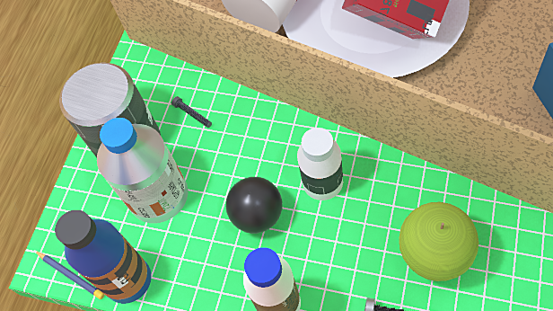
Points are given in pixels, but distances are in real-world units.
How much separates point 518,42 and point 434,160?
186 mm

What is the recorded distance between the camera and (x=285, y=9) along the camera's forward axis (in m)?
0.746

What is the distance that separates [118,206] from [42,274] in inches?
3.97

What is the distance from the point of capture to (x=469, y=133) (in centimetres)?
62.2

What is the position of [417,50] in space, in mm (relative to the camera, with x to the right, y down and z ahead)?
(161, -119, 759)

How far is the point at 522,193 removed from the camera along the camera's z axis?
666mm

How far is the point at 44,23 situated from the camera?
3.656ft

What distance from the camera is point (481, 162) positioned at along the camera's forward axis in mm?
654

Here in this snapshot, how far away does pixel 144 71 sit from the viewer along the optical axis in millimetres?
808

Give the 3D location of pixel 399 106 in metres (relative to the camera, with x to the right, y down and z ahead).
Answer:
(0.118, -0.047, 0.645)

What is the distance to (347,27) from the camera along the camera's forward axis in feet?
2.607

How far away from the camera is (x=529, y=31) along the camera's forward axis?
2.514ft

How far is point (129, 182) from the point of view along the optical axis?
63.0cm

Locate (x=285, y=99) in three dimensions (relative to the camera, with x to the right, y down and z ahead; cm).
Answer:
(1.0, -6.3, 75.7)
